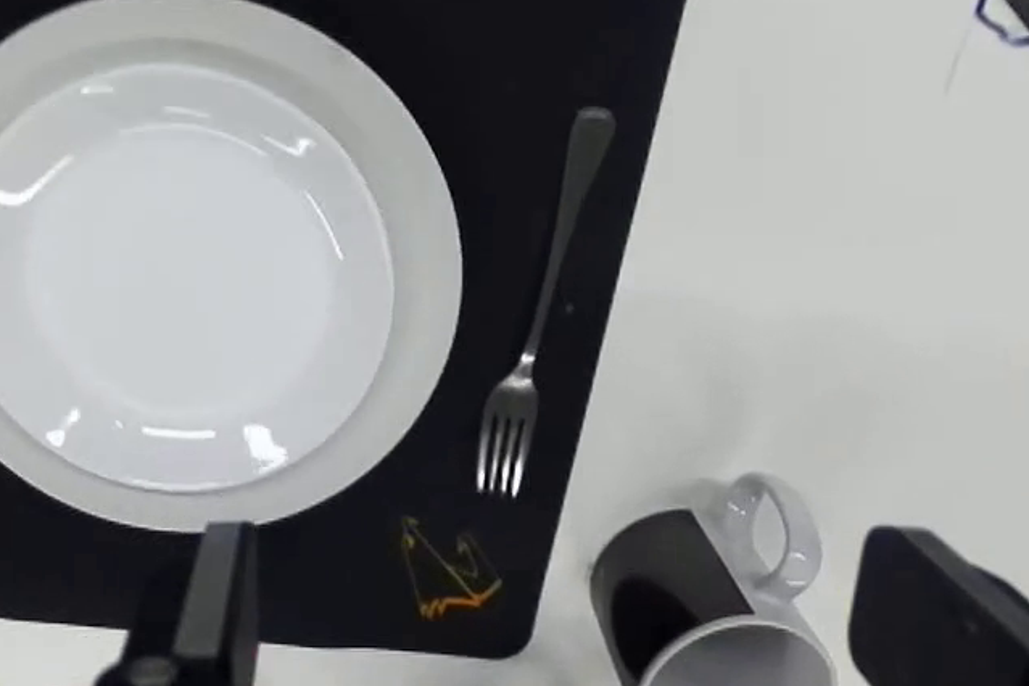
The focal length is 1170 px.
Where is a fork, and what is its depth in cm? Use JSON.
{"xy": [512, 401], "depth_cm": 55.9}
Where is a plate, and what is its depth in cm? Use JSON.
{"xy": [182, 224], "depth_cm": 50.4}
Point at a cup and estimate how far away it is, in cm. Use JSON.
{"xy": [727, 672], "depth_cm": 51.5}
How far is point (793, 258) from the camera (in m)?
0.54
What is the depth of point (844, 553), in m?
0.61
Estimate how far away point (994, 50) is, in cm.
49.8
